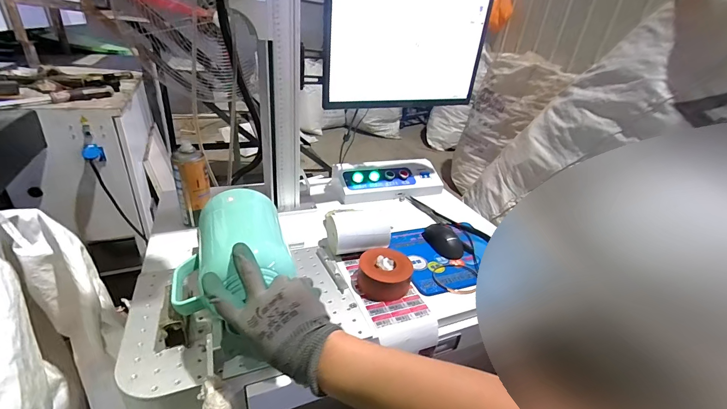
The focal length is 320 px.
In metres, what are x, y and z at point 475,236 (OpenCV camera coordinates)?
(0.278, 0.078, 0.806)

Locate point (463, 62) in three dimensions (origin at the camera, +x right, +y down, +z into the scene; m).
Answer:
(0.278, -0.393, 0.900)

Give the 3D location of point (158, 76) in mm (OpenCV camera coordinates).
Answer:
(-1234, -770, 1953)

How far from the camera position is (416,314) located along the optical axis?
55.4 centimetres

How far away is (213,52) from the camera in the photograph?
1574 millimetres

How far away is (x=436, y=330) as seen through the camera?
55.1 centimetres

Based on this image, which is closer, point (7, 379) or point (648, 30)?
point (7, 379)

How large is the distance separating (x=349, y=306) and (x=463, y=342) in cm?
22.4

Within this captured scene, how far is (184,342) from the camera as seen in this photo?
45.6 cm

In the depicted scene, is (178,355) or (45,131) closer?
(178,355)

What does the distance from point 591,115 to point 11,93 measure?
1.821m

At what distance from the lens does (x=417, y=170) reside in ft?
3.312

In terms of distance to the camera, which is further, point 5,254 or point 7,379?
point 5,254

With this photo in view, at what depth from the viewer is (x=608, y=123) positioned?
3.231ft

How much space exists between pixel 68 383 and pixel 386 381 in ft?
2.661

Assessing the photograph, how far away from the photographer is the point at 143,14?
1.631 m

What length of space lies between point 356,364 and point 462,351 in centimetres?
35.2

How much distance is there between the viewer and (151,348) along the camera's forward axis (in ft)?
1.451

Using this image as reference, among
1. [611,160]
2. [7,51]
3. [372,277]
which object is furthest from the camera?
[7,51]

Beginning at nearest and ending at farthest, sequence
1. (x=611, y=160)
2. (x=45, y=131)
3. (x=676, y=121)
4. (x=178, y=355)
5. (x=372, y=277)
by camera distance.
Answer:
1. (x=178, y=355)
2. (x=372, y=277)
3. (x=611, y=160)
4. (x=45, y=131)
5. (x=676, y=121)

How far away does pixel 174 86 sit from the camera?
6.716ft

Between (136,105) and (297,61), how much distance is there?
1.070m

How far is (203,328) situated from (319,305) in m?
0.223
